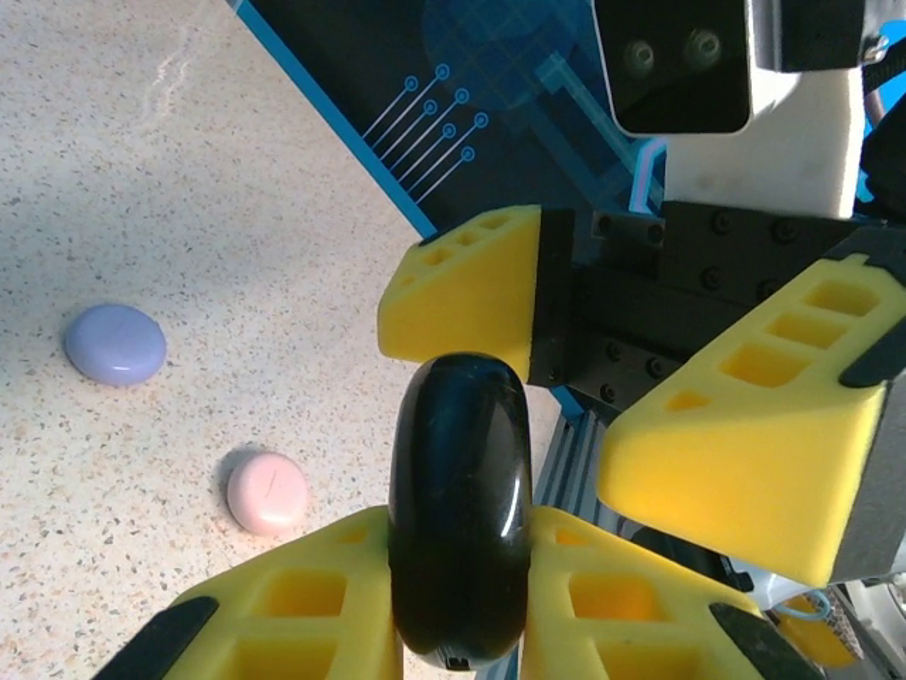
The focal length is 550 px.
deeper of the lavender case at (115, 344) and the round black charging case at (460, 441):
lavender case
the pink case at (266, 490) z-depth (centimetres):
31.4
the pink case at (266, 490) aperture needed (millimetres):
49
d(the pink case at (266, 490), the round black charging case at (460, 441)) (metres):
0.275
